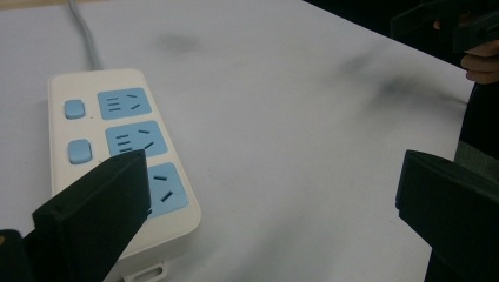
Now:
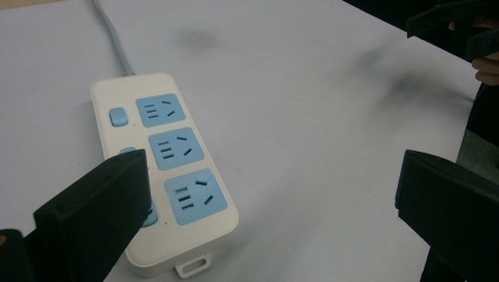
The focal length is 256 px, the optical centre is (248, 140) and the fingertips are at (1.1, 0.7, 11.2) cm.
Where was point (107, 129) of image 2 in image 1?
[59, 121]
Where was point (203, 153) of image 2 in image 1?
[166, 147]
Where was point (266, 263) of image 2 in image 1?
[237, 273]
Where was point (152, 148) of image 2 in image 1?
[108, 141]
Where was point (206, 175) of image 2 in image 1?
[167, 170]
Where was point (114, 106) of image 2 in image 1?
[72, 98]
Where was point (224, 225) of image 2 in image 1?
[183, 223]
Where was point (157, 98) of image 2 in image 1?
[122, 91]
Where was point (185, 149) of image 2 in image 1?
[146, 143]
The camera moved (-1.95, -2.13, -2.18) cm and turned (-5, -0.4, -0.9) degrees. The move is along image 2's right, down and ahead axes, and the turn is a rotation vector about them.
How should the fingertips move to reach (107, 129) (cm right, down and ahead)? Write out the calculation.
Same point in image 1: (59, 121)
Lens distortion: small
Corrected for the turn = (59, 121) rotated by (5, 0.4, 0.9) degrees = (60, 96)
Disparity in x = 60 − 107 = -47 px
Pixels from centre = 60 − 248 = -188 px
Depth = (focal length × move right − pixels from centre × move ahead) ÷ disparity = (256 × (-1.95) − (-188) × (-2.18)) ÷ (-47) = (-499.2 − 409.84) ÷ (-47) = -909.04 ÷ (-47) = 19.3 cm
Right of the camera = (x − centre x) × depth ÷ focal length = (107 − 248) × 19.3 ÷ 256 = -10.6 cm
Down from the camera = (y − centre y) × depth ÷ focal length = (129 − 140) × 19.3 ÷ 256 = -0.8 cm
From the fingertips = (right, down, depth) − fingertips = (-10.6, -0.8, 19.3) − (1.1, 0.7, 11.2) = (-11.7, -1.5, 8.1) cm
If I closed now, would that point be between the fingertips? no
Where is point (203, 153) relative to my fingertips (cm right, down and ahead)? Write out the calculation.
Same point in image 1: (166, 147)
Lens distortion: small
Corrected for the turn = (166, 147) rotated by (5, 0.4, 0.9) degrees = (168, 123)
Disparity in x = 168 − 203 = -35 px
Pixels from centre = 168 − 248 = -80 px
Depth = (focal length × move right − pixels from centre × move ahead) ÷ disparity = (256 × (-1.95) − (-80) × (-2.18)) ÷ (-35) = (-499.2 − 174.4) ÷ (-35) = -673.6 ÷ (-35) = 19.2 cm
Right of the camera = (x − centre x) × depth ÷ focal length = (203 − 248) × 19.2 ÷ 256 = -3.4 cm
Down from the camera = (y − centre y) × depth ÷ focal length = (153 − 140) × 19.2 ÷ 256 = 1.0 cm
From the fingertips = (right, down, depth) − fingertips = (-3.4, 1.0, 19.2) − (1.1, 0.7, 11.2) = (-4.5, 0.3, 8.0) cm
If I closed now, would that point be between the fingertips? no
